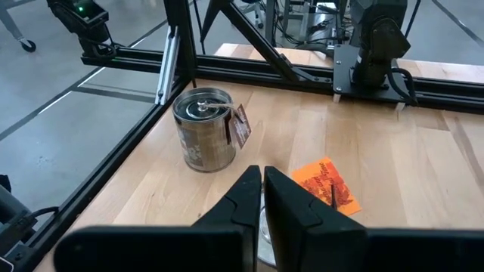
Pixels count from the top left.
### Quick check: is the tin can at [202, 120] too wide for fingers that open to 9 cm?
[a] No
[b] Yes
[a]

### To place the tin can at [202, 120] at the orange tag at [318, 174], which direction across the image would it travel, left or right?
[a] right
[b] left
[a]

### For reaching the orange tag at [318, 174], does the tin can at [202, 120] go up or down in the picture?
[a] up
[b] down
[b]

